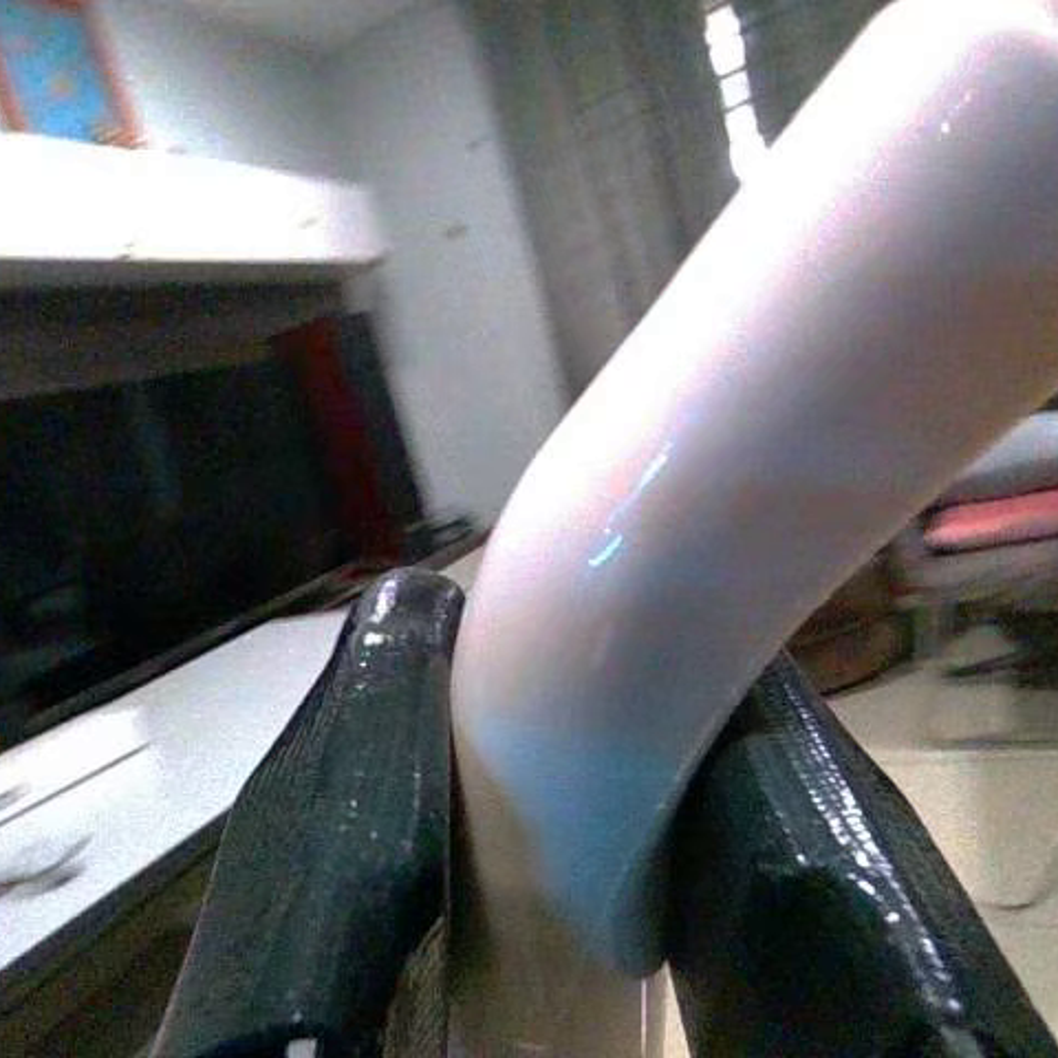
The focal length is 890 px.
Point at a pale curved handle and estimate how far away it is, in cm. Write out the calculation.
Position in the image: (737, 417)
Endpoints: (616, 357), (871, 549)
Size in pixels = sqrt((871 - 616)^2 + (549 - 357)^2) = 319 px
Physical size ≈ 2.2 cm
Distance = focal length * physical size / size in pixels = 890 * 2.2 / 319 = 6.1 cm
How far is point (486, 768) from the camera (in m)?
0.065
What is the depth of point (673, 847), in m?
0.067
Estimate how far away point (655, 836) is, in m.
0.064
